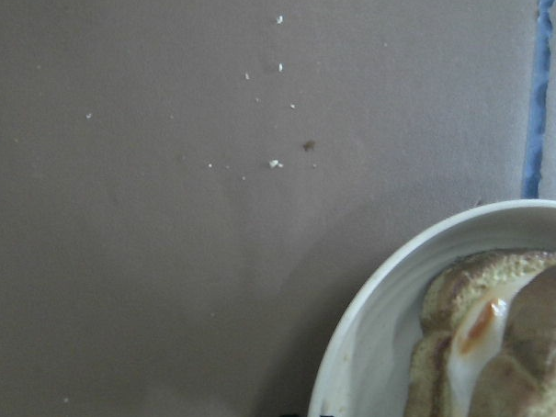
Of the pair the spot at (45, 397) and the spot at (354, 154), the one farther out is the spot at (354, 154).
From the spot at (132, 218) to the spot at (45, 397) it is 66 mm.
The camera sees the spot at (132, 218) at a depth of 152 mm.
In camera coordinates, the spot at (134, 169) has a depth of 153 mm.
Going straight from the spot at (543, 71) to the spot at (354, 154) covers 109 mm.
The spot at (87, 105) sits 150 mm from the camera.
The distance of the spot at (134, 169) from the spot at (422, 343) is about 124 mm.
